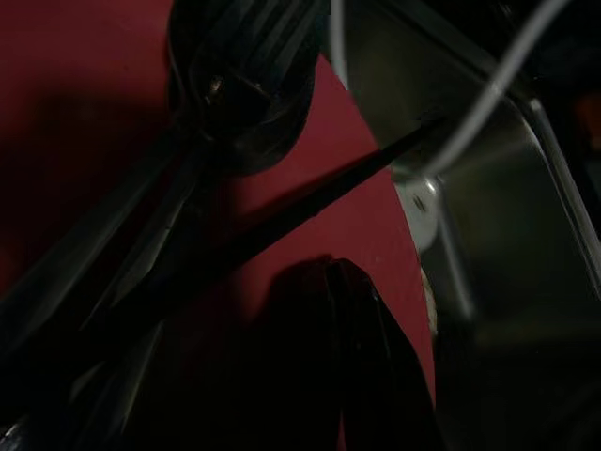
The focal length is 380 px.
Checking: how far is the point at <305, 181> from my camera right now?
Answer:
12.2cm
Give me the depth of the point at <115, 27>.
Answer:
9.3cm
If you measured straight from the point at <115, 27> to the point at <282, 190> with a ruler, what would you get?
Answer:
5.8cm
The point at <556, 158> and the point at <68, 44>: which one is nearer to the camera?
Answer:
the point at <68, 44>
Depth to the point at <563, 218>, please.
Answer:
48.6cm
